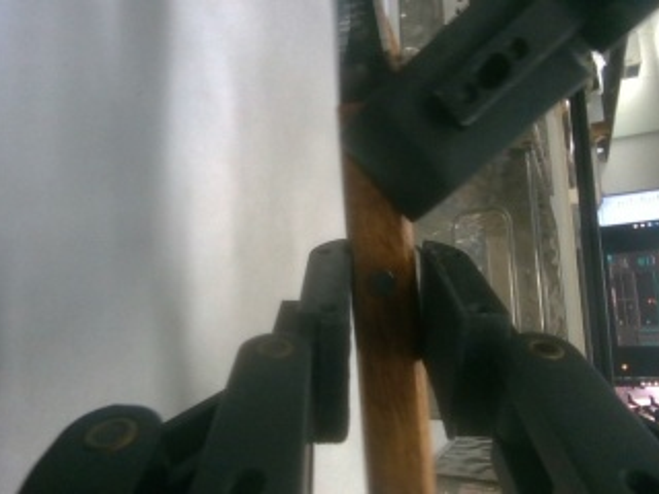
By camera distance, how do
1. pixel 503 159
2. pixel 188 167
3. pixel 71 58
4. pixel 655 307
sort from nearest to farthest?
pixel 71 58 → pixel 188 167 → pixel 503 159 → pixel 655 307

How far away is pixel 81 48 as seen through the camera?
102 millimetres

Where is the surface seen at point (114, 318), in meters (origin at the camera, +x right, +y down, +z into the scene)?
(-0.049, 0.016, 0.103)

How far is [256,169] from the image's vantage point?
154mm

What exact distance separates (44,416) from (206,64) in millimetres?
103

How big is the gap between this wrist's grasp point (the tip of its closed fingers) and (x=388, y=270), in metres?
0.03

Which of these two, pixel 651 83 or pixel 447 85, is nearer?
pixel 447 85

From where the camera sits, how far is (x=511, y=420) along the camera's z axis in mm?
65

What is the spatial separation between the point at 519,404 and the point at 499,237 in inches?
7.63

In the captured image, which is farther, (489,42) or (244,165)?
(244,165)

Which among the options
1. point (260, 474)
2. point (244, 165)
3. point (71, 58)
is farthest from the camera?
point (244, 165)

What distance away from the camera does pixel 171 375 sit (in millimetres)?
116

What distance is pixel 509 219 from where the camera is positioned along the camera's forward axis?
23.9cm

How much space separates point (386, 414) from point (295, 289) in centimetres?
8.8

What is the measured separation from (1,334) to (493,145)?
0.10 meters

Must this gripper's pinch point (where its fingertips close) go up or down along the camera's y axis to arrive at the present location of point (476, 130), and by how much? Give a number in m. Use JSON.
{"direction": "up", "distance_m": 0.026}

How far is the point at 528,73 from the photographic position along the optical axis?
0.243 feet

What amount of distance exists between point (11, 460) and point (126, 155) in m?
0.07

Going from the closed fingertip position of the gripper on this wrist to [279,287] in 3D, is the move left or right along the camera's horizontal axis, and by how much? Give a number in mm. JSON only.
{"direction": "left", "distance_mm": 30}

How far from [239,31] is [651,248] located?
184.8 cm

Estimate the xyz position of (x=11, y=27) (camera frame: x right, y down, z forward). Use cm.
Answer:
(-6.2, -4.3, 9.0)

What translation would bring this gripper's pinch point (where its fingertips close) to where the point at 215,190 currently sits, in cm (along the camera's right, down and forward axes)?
(-4.7, -2.3, 2.3)

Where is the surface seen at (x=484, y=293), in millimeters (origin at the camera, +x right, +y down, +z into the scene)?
(26, 8, 75)

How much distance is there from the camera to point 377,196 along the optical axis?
0.258ft

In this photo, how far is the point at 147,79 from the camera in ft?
0.38

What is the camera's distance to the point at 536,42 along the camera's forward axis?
0.236 feet

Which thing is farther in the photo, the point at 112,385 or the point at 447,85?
the point at 112,385
